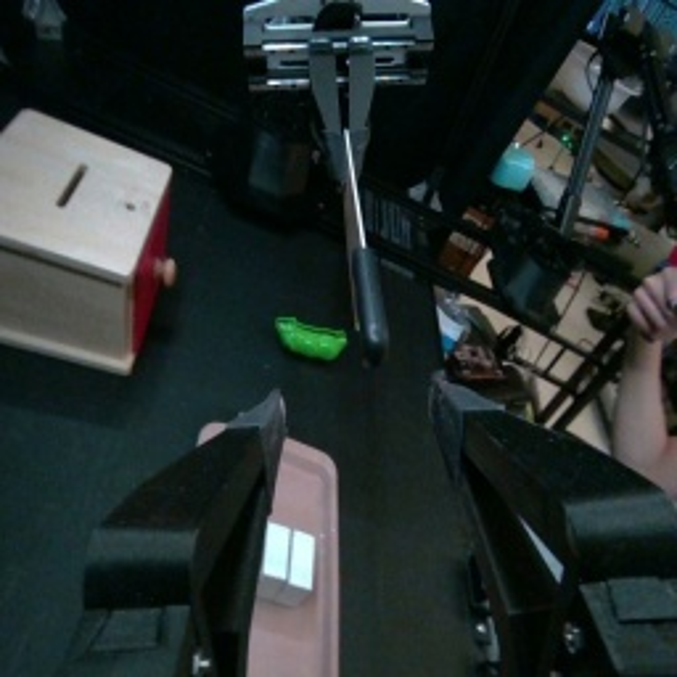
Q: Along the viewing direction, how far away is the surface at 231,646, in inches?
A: About 3.9 in.
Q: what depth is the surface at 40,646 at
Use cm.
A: About 29.7 cm.
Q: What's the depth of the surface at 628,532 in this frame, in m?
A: About 0.072 m.
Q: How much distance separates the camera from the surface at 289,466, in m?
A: About 0.448 m.
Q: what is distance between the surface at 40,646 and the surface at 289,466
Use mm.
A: About 230 mm.
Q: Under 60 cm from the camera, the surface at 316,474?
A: Yes.
